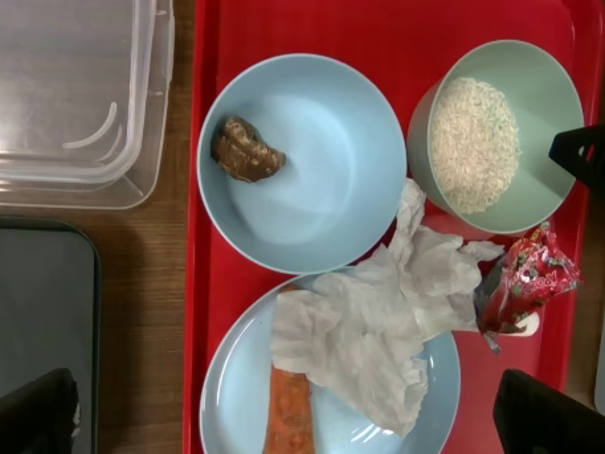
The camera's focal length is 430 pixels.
In normalised coordinates running from -1 at the right edge to +1 at the left edge, is the pale green bowl at pixel column 506, row 64's horizontal coordinate negative or positive?
[1] positive
[2] negative
Answer:
2
Stitching this image onto the right end of a panorama, would the red wrapper sit nearer the stitch line than the far edge?
[1] no
[2] yes
Answer:
1
As the camera sees it, are both 'the gripper isn't left of the red wrapper' and 'the red wrapper isn't right of the gripper' true?
[1] yes
[2] no
Answer:
2
